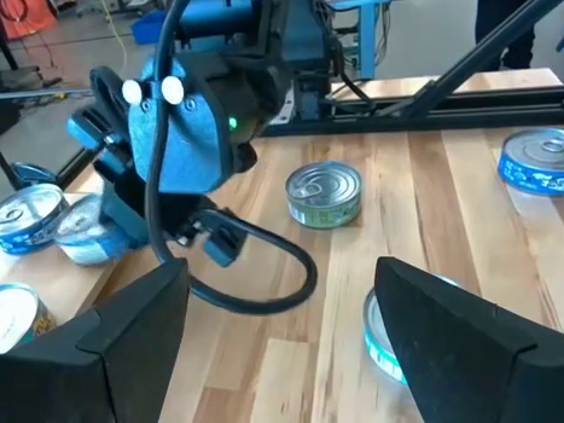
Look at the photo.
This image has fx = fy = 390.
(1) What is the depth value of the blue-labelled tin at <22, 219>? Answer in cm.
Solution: ~41.3 cm
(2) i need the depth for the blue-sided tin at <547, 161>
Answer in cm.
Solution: ~40.4 cm
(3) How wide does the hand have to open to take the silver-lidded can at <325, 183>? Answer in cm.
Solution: ~8.0 cm
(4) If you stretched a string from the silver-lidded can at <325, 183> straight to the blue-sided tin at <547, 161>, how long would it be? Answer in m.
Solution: ~0.230 m
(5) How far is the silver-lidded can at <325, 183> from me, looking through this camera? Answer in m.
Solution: ~0.442 m
